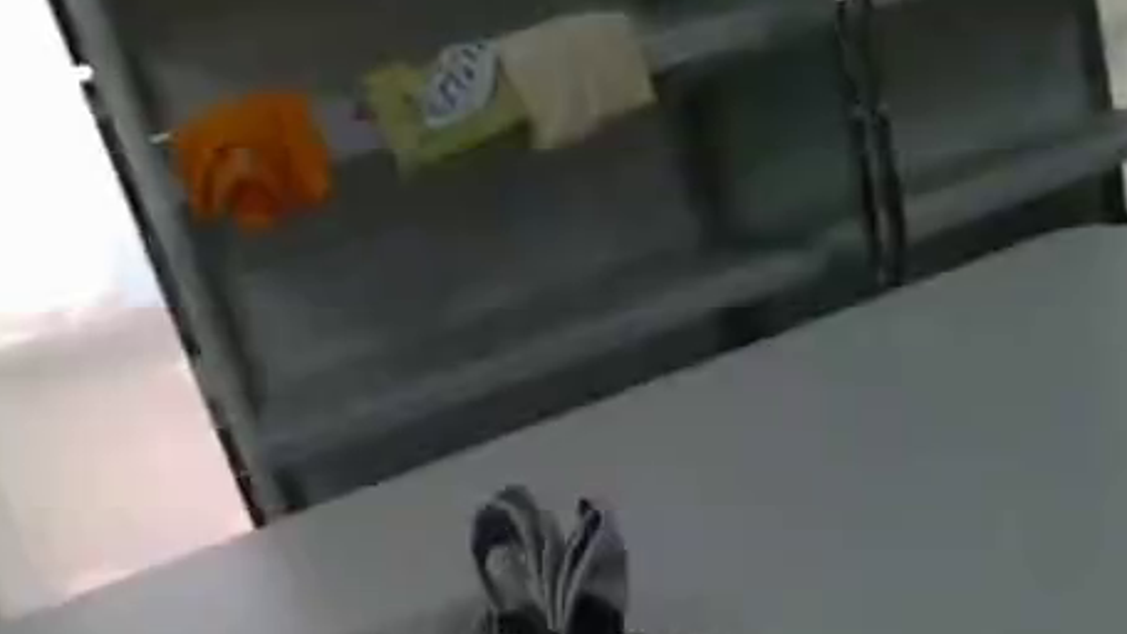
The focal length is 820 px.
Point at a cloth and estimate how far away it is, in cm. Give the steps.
Pixel: (573, 65)
Edges: (558, 17), (596, 130)
Span in the image = sqrt((596 - 558)^2 + (130 - 17)^2) = 119 px
Physical span ≈ 15.9 cm
Depth = focal length * physical span / span in the image = 820 * 15.9 / 119 = 109.6 cm
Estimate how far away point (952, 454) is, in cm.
40.7
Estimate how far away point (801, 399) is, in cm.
53.4
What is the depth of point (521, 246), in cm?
152.0
